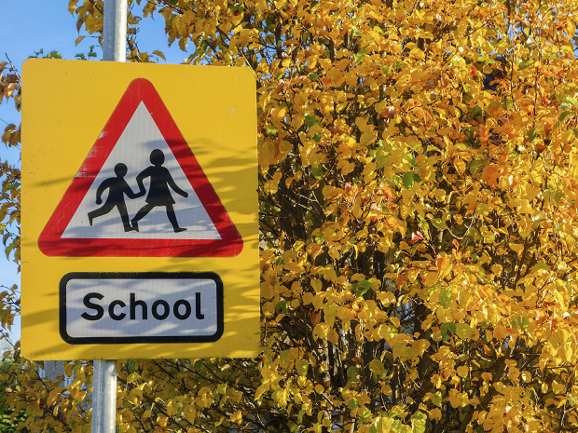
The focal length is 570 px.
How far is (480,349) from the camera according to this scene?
3705 millimetres

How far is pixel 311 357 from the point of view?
3.39 m

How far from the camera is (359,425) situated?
10.5 ft

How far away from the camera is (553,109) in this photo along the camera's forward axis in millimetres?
3248

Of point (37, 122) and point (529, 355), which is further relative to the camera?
point (529, 355)

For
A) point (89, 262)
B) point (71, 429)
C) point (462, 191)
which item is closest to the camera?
point (89, 262)

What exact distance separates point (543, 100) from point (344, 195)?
136 centimetres

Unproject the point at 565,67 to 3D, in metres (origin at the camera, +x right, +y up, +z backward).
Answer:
(1.79, 0.97, -3.73)

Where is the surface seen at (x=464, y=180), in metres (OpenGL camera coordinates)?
(1.08, 0.22, -3.52)

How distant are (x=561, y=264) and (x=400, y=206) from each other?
2.87 ft

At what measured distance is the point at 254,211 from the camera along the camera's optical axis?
1.76 m

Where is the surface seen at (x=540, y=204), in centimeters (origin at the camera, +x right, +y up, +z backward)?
(142, 7, -324)

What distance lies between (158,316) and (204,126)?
0.61 m

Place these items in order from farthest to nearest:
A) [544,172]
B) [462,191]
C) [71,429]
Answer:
[71,429] > [462,191] > [544,172]

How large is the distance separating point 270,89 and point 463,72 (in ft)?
3.73

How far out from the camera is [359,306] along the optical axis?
116 inches

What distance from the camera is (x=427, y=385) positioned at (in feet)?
11.9

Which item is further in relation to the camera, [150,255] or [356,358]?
[356,358]

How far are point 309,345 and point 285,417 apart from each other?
746 mm

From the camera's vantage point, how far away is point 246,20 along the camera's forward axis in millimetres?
4188

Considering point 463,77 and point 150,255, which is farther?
point 463,77

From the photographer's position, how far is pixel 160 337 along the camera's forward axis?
1.68 meters

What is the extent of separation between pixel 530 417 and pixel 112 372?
225 cm
